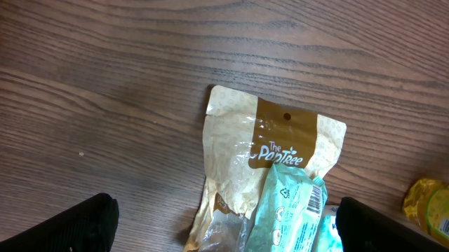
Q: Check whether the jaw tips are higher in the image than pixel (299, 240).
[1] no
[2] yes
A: [2] yes
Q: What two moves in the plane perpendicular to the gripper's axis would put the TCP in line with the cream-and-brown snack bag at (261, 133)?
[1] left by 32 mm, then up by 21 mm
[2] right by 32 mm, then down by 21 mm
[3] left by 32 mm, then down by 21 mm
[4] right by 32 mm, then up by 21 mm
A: [2] right by 32 mm, then down by 21 mm
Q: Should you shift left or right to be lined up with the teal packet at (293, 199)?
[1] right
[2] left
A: [1] right
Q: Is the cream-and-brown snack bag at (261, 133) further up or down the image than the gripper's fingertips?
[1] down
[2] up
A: [2] up
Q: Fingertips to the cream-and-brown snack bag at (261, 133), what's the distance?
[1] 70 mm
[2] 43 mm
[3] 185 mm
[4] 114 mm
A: [4] 114 mm
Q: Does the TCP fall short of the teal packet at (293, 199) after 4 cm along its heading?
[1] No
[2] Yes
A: [2] Yes
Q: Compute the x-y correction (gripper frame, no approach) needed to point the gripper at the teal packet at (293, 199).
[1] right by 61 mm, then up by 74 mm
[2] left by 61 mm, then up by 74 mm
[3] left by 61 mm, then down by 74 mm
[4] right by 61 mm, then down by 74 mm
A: [4] right by 61 mm, then down by 74 mm
